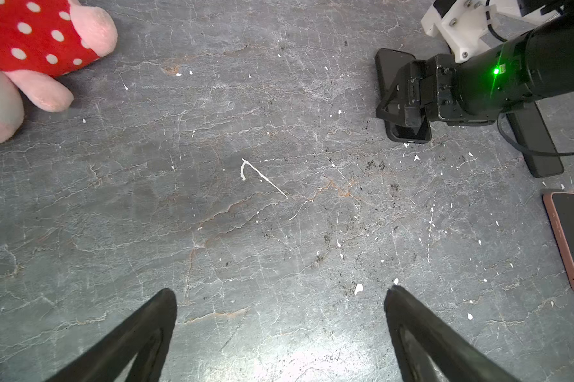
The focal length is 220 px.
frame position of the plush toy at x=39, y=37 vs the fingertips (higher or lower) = higher
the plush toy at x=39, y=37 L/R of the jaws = left
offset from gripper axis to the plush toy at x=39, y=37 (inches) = 8.4 to the left and 4.2 up
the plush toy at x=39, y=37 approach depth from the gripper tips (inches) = 6.4
